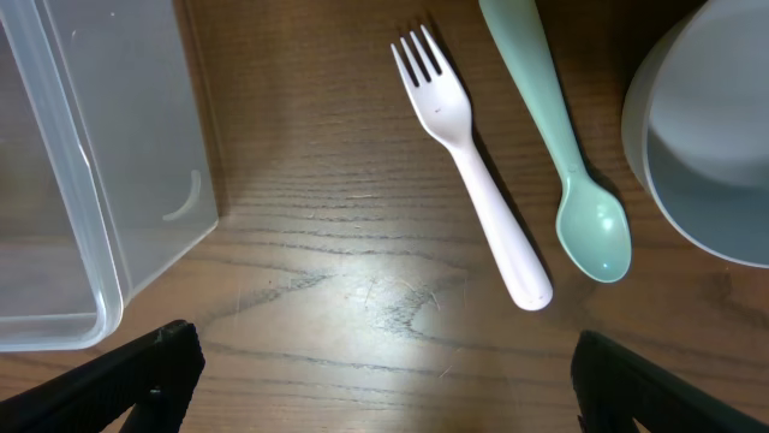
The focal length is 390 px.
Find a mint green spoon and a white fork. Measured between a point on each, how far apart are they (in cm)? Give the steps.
Mint green spoon: at (591, 221), depth ≈ 19.7 cm
White fork: at (436, 95), depth ≈ 19.0 cm
Difference in the image plane ≈ 10.1 cm
Depth difference = 19.7 − 19.0 = 0.7 cm
Total distance = √(difference in the image plane² + depth difference²) = √(10.1² + 0.7²) = 10.1 cm
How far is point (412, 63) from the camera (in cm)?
18.8
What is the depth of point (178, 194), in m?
0.205
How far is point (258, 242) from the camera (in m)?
0.233
